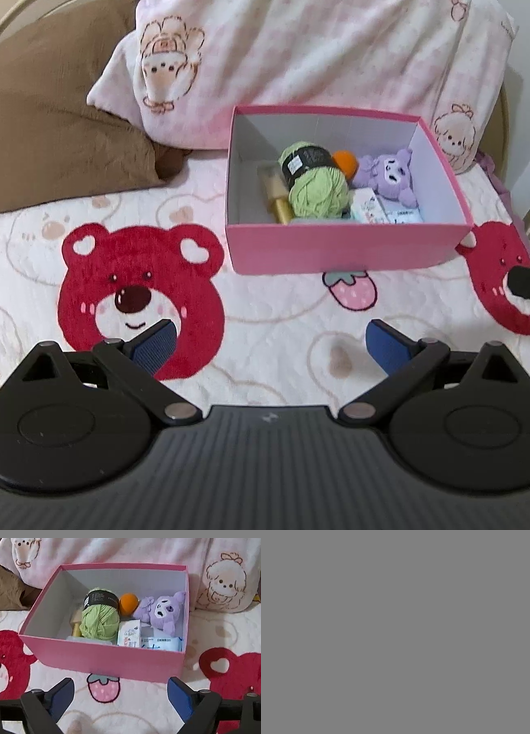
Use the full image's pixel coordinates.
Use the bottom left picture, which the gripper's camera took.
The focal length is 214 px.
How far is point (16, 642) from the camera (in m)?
0.479
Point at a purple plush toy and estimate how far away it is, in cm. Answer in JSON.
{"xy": [163, 610], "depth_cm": 42.7}
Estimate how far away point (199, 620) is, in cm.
45.2
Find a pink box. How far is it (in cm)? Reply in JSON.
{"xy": [105, 661], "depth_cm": 35.2}
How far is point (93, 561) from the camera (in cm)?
46.2
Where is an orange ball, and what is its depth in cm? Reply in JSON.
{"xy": [129, 604], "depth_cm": 44.7}
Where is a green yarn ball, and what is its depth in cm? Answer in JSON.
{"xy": [99, 620], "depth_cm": 40.1}
